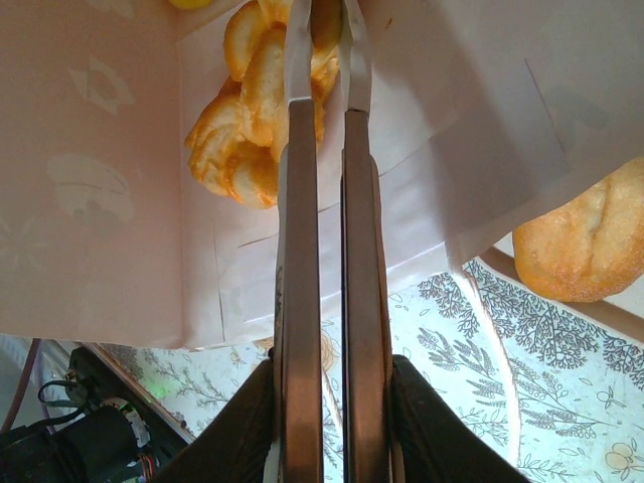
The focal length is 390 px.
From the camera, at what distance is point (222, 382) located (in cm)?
34.1

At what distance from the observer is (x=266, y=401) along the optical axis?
0.072 meters

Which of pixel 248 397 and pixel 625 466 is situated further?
pixel 625 466

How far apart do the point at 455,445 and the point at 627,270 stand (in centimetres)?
14.6

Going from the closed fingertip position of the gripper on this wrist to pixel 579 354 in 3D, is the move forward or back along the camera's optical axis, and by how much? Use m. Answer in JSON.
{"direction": "forward", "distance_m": 0.113}

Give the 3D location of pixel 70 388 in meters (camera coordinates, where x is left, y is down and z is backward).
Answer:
(0.278, 0.158, -0.426)

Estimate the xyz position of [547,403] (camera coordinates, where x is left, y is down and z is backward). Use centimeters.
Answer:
(-12.7, 9.0, -22.0)

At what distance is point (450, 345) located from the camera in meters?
0.241

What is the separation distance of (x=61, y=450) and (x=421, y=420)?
0.382 meters

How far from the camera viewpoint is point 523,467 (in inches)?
9.17

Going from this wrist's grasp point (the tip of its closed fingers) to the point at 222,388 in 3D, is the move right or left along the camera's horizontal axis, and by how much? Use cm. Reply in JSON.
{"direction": "left", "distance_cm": 9.0}

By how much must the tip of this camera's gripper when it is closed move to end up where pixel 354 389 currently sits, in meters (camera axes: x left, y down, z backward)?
(-0.004, -0.004, 0.020)

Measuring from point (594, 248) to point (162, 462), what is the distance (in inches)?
16.08

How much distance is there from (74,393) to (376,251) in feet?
1.537

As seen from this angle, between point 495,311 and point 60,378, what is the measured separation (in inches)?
19.23

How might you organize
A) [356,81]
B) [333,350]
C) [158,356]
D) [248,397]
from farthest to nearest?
[158,356] > [333,350] > [356,81] > [248,397]

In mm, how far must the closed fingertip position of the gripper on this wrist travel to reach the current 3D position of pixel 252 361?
241

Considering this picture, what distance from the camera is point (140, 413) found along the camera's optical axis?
1.266ft

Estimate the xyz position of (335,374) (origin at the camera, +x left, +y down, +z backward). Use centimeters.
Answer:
(-0.9, 9.4, -28.4)

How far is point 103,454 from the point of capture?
0.346m

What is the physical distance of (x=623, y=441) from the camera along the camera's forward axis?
20.6 cm

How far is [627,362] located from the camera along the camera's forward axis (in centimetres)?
19.9

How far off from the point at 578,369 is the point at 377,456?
7.52 inches

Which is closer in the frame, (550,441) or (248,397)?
(248,397)

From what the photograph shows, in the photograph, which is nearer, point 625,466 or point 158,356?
point 625,466

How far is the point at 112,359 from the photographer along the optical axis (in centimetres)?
41.1

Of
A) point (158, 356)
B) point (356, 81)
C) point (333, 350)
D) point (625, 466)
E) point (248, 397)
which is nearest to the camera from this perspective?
point (248, 397)
